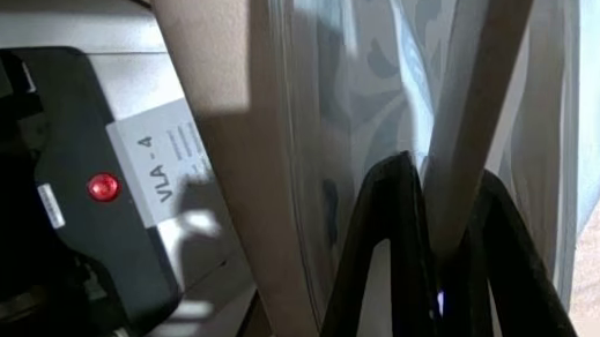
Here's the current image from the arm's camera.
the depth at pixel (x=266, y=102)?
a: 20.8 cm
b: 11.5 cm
a

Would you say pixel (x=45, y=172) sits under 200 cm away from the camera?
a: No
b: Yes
b

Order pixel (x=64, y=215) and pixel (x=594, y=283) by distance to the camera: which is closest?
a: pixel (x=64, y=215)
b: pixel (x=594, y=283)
b

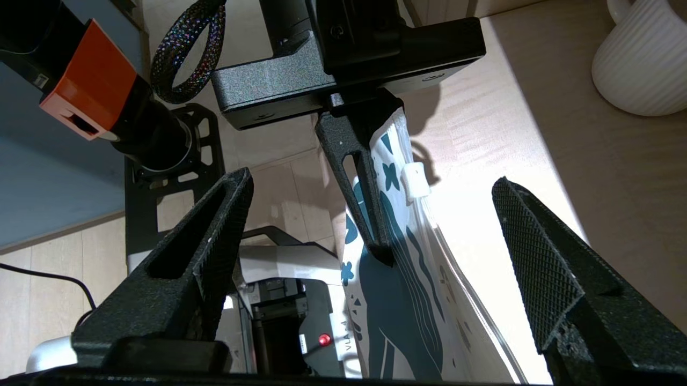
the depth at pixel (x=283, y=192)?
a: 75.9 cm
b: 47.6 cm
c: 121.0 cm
c

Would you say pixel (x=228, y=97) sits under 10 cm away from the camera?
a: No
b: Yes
a

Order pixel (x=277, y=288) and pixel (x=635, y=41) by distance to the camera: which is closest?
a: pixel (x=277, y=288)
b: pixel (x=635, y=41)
b

